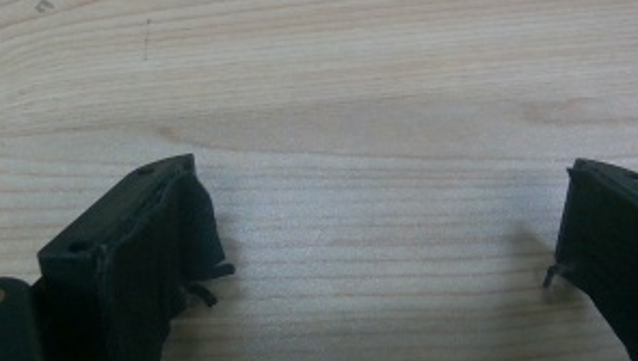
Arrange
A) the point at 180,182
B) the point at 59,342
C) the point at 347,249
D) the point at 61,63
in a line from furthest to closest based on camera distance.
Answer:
1. the point at 61,63
2. the point at 347,249
3. the point at 180,182
4. the point at 59,342

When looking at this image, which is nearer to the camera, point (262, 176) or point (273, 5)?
point (262, 176)

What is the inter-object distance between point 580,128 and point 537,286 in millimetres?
44

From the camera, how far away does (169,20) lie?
5.33 inches

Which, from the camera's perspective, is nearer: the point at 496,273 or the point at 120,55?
the point at 496,273

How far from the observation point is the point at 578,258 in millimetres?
85

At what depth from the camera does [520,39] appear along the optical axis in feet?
0.424

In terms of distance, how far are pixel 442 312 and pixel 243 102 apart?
7.1 centimetres

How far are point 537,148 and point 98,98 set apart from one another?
11.4cm

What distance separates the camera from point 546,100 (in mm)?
120

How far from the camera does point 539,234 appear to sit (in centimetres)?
10.6

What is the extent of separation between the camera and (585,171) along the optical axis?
8.0 cm

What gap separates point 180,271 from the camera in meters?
0.091

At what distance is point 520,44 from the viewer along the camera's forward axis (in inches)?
5.05

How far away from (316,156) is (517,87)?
0.057 m

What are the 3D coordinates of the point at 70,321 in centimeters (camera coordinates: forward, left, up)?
(6.3, 3.2, -1.8)

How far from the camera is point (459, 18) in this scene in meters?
0.133

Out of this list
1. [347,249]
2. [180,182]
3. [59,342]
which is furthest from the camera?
[347,249]

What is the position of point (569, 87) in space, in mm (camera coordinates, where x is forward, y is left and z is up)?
(122, -67, 25)

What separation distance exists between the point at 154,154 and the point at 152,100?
0.016m

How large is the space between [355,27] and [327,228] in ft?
0.197

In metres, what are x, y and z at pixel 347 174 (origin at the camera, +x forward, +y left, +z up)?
(0.114, -0.007, 0.002)
